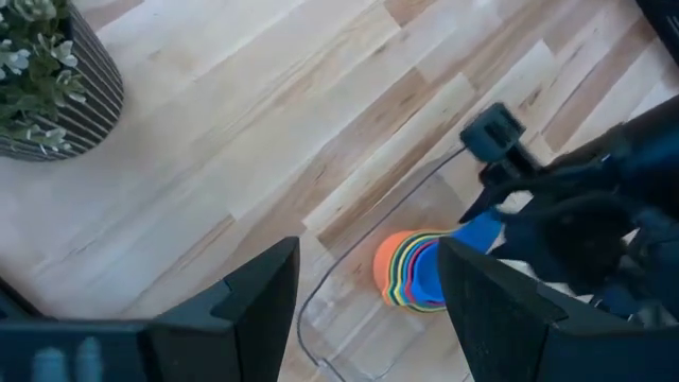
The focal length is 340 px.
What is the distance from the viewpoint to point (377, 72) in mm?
405

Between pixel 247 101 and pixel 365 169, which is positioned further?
pixel 365 169

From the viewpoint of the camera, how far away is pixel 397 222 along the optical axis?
1.315 ft

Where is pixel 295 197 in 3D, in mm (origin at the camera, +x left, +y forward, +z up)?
(49, 368, -4)

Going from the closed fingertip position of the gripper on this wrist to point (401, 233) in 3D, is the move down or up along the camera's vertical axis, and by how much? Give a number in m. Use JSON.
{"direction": "down", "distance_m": 0.025}

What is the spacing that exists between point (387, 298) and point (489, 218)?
12.8cm

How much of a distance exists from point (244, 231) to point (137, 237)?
0.098 meters

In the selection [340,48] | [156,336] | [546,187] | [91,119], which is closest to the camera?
[156,336]

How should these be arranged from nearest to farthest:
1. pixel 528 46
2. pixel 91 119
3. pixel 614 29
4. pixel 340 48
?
1. pixel 91 119
2. pixel 340 48
3. pixel 528 46
4. pixel 614 29

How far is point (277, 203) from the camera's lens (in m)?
0.362

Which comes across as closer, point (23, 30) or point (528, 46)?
point (23, 30)

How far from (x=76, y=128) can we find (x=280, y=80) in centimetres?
19.0

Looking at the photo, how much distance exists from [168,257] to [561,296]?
33.8cm

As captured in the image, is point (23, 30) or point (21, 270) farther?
point (21, 270)

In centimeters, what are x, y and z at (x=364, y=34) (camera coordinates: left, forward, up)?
(-2.7, 40.4, 18.8)

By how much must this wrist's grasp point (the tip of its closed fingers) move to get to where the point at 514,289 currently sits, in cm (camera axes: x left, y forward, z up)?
(-2.6, -3.8, -0.1)

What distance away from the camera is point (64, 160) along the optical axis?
30.9 centimetres

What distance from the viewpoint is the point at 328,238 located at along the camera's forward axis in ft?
1.235

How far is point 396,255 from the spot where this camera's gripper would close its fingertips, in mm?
238

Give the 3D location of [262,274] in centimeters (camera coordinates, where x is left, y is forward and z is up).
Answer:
(1.8, 7.8, -1.8)

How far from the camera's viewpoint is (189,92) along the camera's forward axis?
0.343 m

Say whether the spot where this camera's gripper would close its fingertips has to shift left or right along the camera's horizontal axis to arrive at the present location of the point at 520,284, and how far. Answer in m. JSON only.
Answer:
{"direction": "right", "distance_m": 0.028}

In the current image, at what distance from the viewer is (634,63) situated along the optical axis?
0.537 m

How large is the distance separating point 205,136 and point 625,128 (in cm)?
34.2

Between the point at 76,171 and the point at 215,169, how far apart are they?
0.396 feet

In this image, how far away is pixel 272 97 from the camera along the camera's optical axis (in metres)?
0.368

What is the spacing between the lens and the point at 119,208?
0.320 meters
